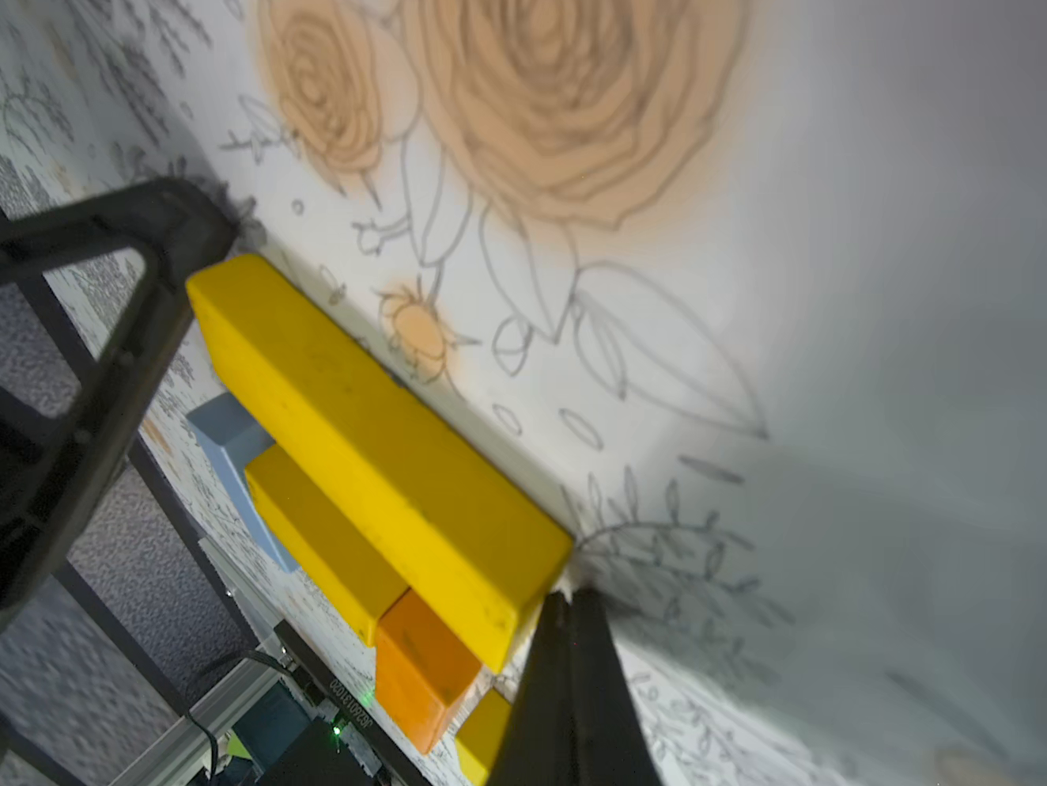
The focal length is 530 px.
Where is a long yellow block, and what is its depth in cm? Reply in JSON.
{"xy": [447, 518], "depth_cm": 8.9}
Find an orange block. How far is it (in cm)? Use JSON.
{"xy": [425, 663], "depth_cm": 14.2}
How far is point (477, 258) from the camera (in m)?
0.072
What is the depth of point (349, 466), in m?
0.098
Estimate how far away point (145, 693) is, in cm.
58.1
